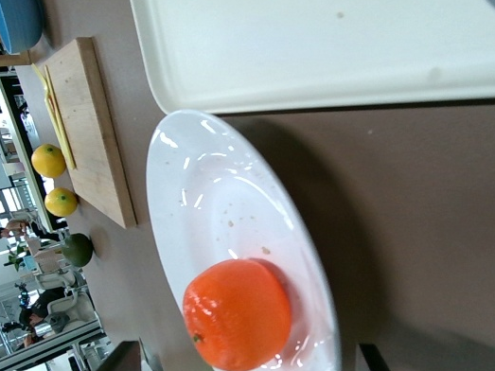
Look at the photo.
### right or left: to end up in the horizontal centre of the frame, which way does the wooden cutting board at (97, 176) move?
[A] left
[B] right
[B]

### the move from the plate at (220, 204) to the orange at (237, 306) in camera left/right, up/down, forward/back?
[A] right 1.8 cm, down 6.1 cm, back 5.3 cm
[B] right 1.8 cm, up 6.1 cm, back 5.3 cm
[A]

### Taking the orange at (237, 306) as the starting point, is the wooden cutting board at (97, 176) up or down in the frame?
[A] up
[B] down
[A]

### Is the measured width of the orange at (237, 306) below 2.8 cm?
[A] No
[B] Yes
[A]

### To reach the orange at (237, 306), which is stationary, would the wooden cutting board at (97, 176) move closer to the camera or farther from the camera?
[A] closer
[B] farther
[A]

